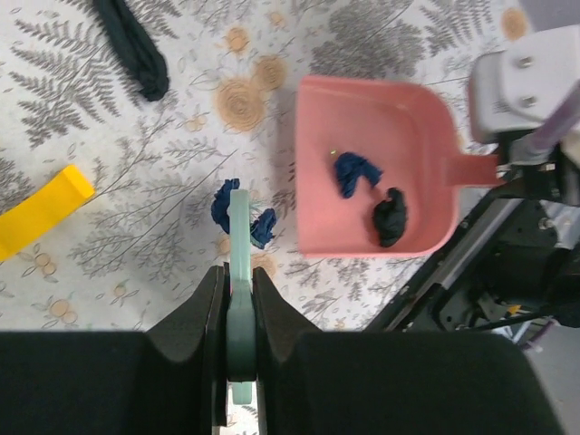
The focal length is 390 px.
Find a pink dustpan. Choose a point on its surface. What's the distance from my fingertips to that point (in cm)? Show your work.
Where the fingertips would meet: at (239, 270), depth ≈ 14.9 cm
Pink dustpan: at (381, 120), depth ≈ 33.2 cm
Forward = object depth − fingertip depth = 33.2 − 14.9 = 18.3 cm
Right of the fingertips ≈ 11.8 cm
Down from the fingertips ≈ -10.6 cm
Total distance = √(forward² + right² + down²) = √(18.3² + 11.8² + (-10.6)²) = 24.2 cm
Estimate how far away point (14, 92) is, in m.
0.27
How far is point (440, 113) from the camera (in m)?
0.32
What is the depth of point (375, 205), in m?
0.32
